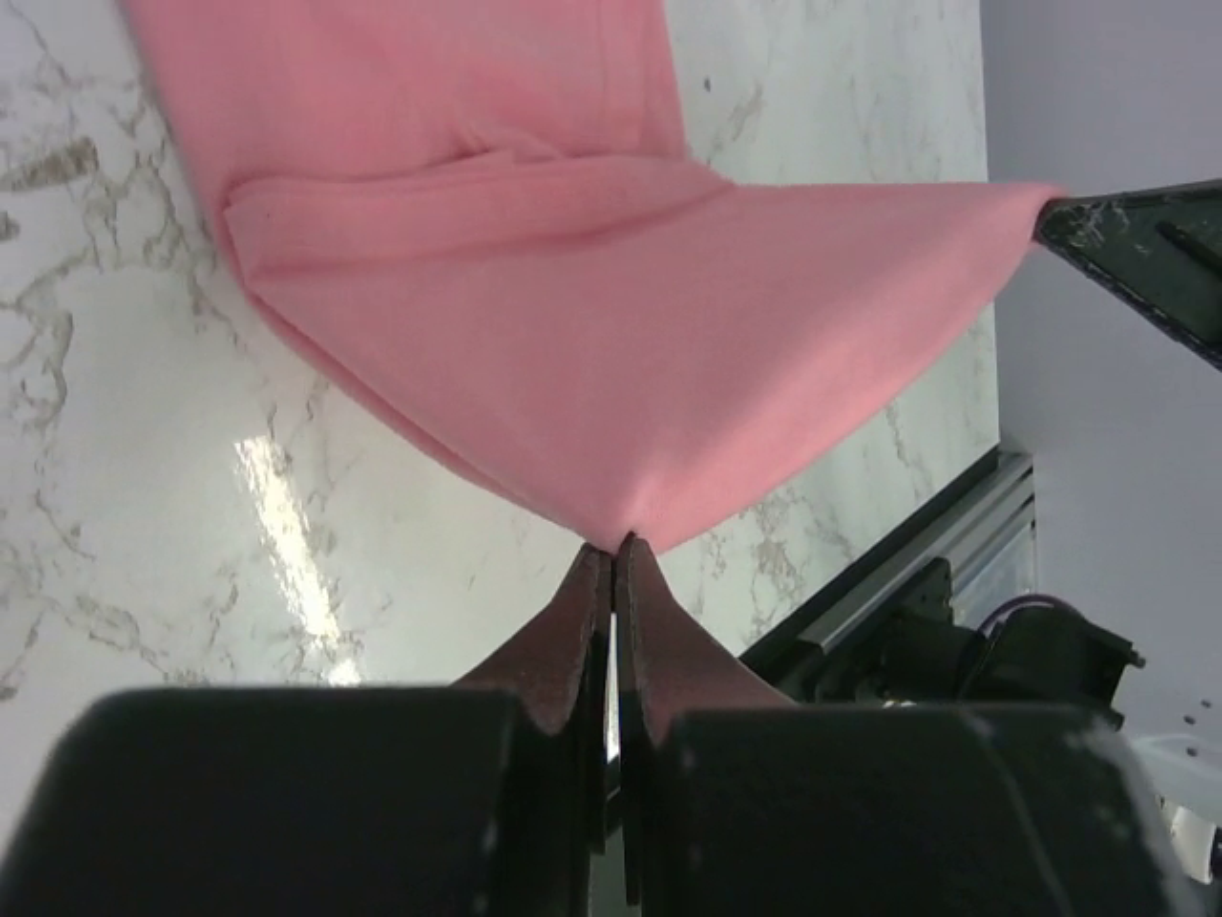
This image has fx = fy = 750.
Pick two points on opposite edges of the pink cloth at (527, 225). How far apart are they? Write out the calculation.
Actual size ≈ 23.8 cm
Edge pixels: (140, 41), (890, 398)
Apparent size = √((890 − 140)² + (398 − 41)²) = 831 px
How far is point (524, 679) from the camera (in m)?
0.08
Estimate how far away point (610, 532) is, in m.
0.14
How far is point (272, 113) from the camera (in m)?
0.23
